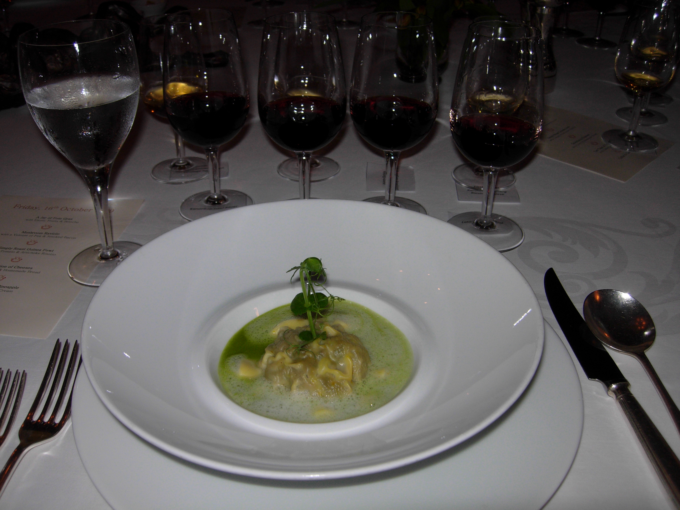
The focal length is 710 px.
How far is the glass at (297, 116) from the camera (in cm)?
54.5
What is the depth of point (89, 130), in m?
0.439
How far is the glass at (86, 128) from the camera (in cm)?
47.5
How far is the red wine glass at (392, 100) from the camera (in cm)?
54.8
